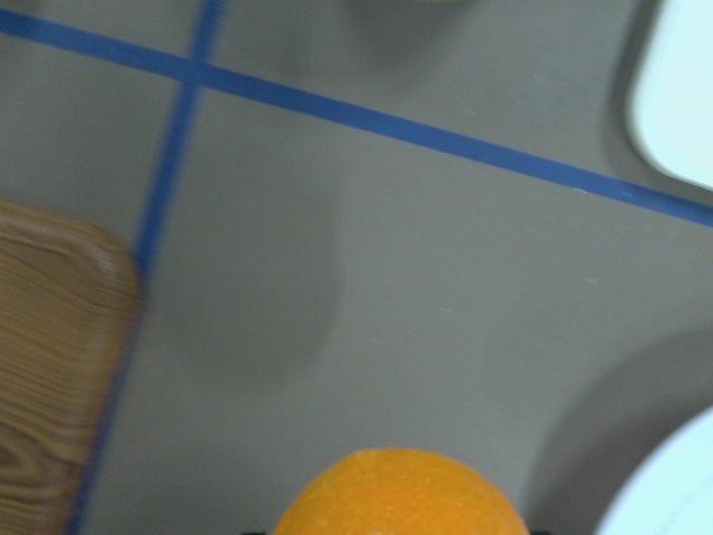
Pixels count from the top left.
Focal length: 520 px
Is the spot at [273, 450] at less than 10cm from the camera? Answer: no
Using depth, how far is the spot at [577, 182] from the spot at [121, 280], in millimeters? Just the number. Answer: 217
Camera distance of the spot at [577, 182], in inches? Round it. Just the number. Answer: 10
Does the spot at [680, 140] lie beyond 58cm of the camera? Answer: no
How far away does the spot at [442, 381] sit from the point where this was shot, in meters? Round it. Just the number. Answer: 0.25
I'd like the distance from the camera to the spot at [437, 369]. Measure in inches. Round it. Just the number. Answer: 10
